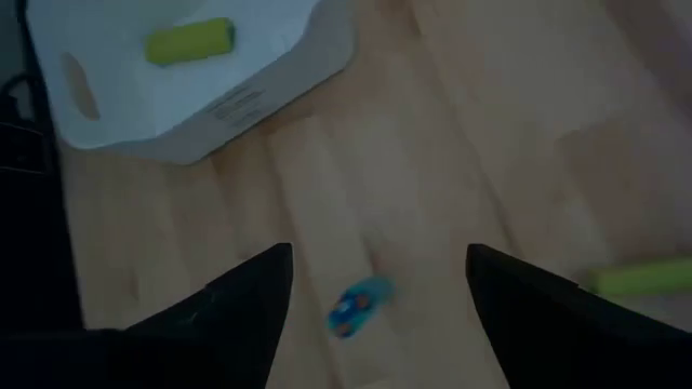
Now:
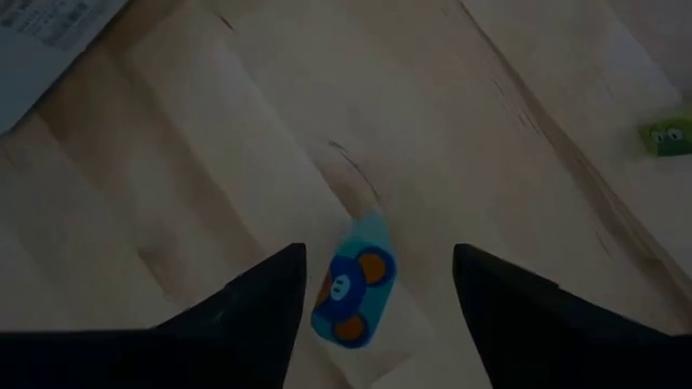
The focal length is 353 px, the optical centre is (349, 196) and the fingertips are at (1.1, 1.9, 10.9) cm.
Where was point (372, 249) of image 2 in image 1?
[367, 291]
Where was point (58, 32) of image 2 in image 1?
[239, 121]
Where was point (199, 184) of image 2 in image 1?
[286, 225]
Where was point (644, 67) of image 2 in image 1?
[595, 233]
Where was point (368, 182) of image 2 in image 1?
[391, 255]
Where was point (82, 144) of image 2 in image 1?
[229, 182]
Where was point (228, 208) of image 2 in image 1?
[299, 244]
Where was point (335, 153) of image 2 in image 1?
[376, 232]
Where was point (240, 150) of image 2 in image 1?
[317, 212]
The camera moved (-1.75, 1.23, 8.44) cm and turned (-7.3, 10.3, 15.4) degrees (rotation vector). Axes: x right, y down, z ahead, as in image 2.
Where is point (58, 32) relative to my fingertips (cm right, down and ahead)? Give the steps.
Match in image 1: (239, 121)
Lens distortion: small
With the camera's turn undone = (239, 121) rotated by (7.3, -10.3, -15.4) degrees = (135, 110)
Disparity in y = 110 - 32 = 78 px
Pixels from centre = 110 - 196 = -86 px
Depth = (focal length * move down - pixels from centre * move ahead) / disparity = (353 * 1.23 - (-86) * 8.44) / 78 = (434.19 - (-725.84)) / 78 = 1160.03 / 78 = 14.9 cm
Right of the camera = (x - centre x) * depth / focal length = (58 - 349) * 14.9 / 353 = -12.3 cm
Down from the camera = (y - centre y) * depth / focal length = (32 - 196) * 14.9 / 353 = -6.9 cm
From the fingertips = (right, down, depth) - fingertips = (-12.3, -6.9, 14.9) - (1.1, 1.9, 10.9) = (-13.4, -8.8, 4.0) cm
Between the fingers? no
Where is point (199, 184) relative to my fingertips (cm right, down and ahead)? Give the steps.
Match in image 1: (286, 225)
Lens distortion: small, but the point shifts too little to triangulate reliably
Depth ≈ 16.0 cm
Right of the camera = (x - centre x) * depth / focal length = (199 - 349) * 16.0 / 353 = -6.8 cm
Down from the camera = (y - centre y) * depth / focal length = (184 - 196) * 16.0 / 353 = -0.5 cm
From the fingertips = (right, down, depth) - fingertips = (-6.8, -0.5, 16.0) - (1.1, 1.9, 10.9) = (-7.9, -2.4, 5.1) cm
Between the fingers? no
